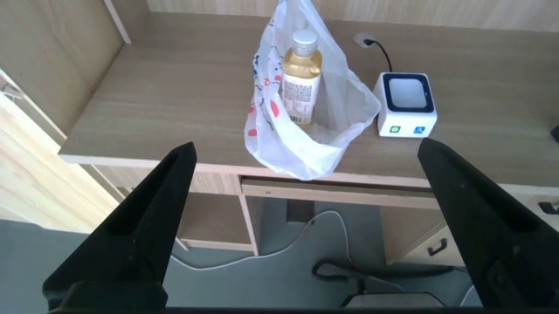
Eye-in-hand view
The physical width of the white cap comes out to 0.035 m.
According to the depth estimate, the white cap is 0.400 m from the camera.
